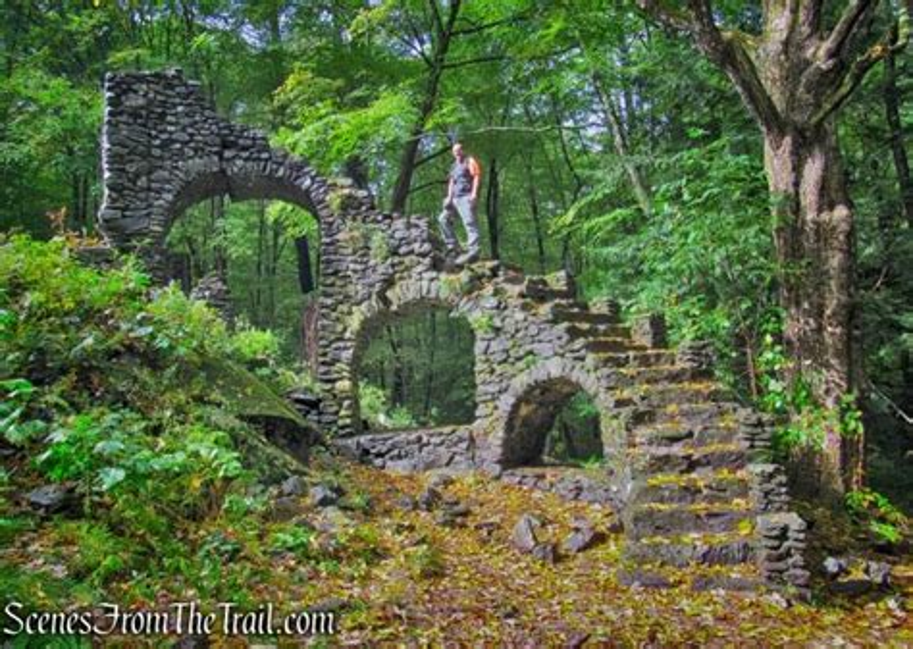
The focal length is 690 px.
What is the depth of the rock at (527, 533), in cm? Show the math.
Edge pixels: (525, 514), (525, 552)
True size ≈ 36.4 cm
Size in the image = 552 − 514 = 38 px
Depth = focal length × true size / size in the image = 690 × 36.4 / 38 = 660.9 cm
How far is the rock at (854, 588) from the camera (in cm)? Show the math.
Edge pixels: (829, 588), (873, 588)
True size ≈ 36.0 cm
Size in the image = 873 − 829 = 44 px
Depth = focal length × true size / size in the image = 690 × 36.0 / 44 = 564.5 cm
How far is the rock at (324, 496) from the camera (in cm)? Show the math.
Edge pixels: (309, 495), (339, 495)
True size ≈ 26.3 cm
Size in the image = 339 − 309 = 30 px
Depth = focal length × true size / size in the image = 690 × 26.3 / 30 = 604.9 cm
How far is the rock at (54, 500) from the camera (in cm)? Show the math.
Edge pixels: (26, 502), (76, 494)
True size ≈ 31.4 cm
Size in the image = √((76 − 26)² + (502 − 494)²) = 51 px
Depth = focal length × true size / size in the image = 690 × 31.4 / 51 = 424.8 cm
